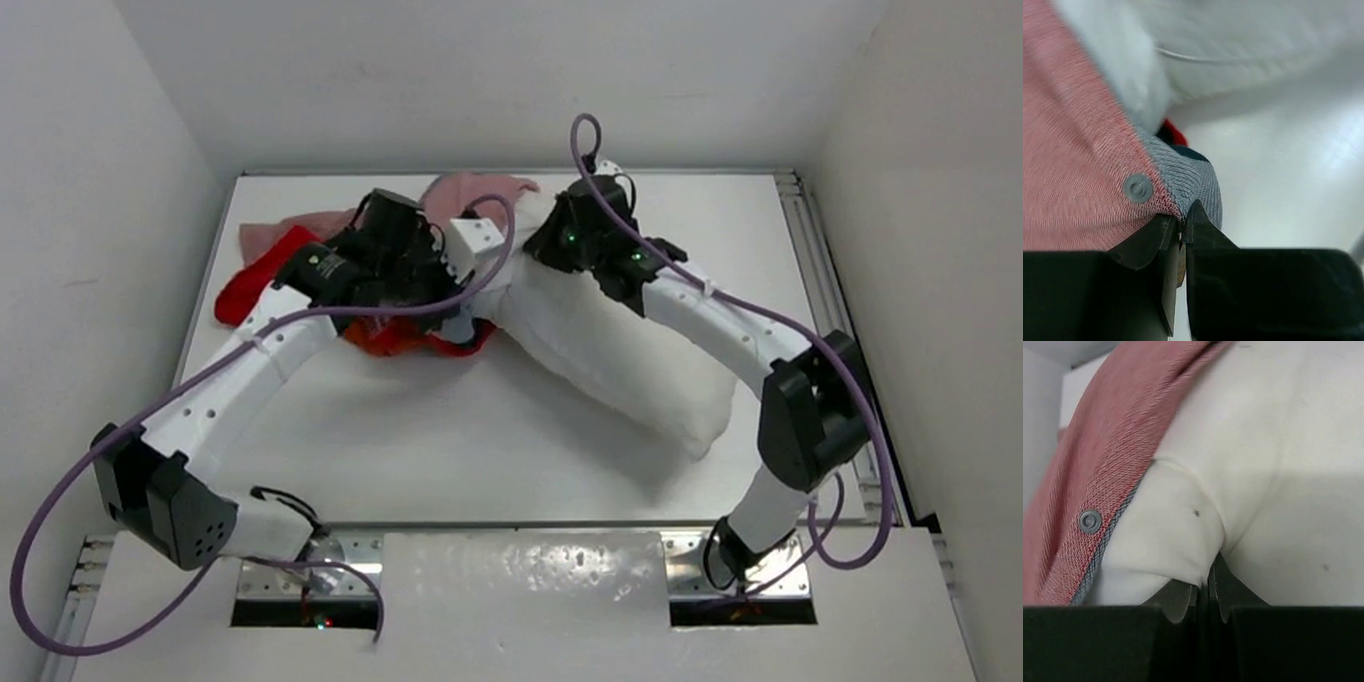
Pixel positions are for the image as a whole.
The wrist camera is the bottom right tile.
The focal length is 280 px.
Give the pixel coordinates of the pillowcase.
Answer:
(1083, 476)

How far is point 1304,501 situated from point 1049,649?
0.498 ft

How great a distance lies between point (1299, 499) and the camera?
160mm

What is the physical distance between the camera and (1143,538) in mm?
114

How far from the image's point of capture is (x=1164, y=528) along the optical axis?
115mm

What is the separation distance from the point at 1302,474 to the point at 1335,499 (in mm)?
24

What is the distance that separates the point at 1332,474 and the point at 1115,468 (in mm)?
117

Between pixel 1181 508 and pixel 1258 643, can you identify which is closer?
pixel 1258 643

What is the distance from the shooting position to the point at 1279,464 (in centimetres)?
16.4

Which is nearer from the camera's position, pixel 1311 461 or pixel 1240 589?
pixel 1240 589

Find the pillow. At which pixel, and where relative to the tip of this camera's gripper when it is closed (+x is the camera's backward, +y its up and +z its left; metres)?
[1303, 447], offset (-0.014, 0.063, -0.061)

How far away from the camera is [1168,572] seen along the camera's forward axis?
10.8 centimetres

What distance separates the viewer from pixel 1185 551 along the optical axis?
0.112m

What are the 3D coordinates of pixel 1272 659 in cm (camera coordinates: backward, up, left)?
(-2.9, -1.6, -0.9)

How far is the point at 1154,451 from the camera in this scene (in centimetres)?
12.8

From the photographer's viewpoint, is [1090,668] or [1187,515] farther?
[1187,515]

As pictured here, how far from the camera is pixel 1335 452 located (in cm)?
15.6

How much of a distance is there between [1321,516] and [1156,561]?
99mm

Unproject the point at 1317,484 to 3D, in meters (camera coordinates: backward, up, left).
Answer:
(-0.157, 0.016, -0.071)

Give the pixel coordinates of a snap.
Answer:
(1089,521)
